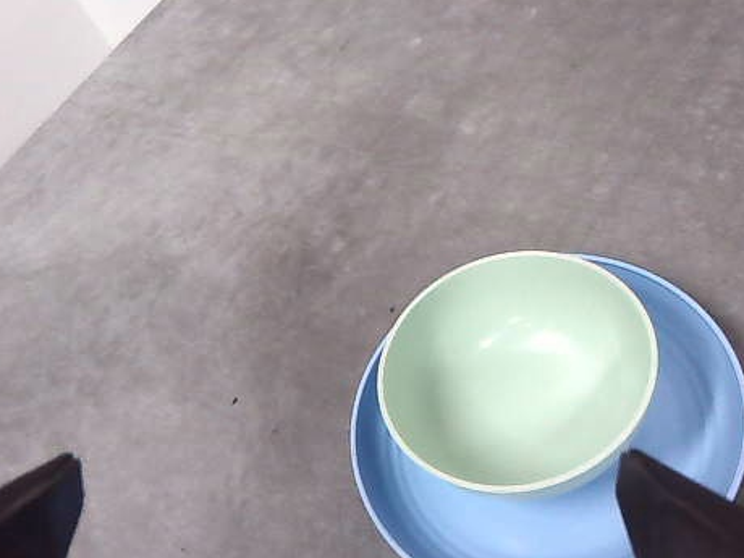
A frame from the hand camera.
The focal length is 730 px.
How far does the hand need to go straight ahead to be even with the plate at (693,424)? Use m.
It's 0.210 m.
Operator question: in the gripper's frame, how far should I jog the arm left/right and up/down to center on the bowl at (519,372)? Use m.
Shift 0.095 m right and 0.114 m down.
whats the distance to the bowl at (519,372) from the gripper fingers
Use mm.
Close to 302 mm.
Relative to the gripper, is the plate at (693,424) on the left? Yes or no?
no
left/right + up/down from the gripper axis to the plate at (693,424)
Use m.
You'd move 0.169 m right and 0.116 m down.
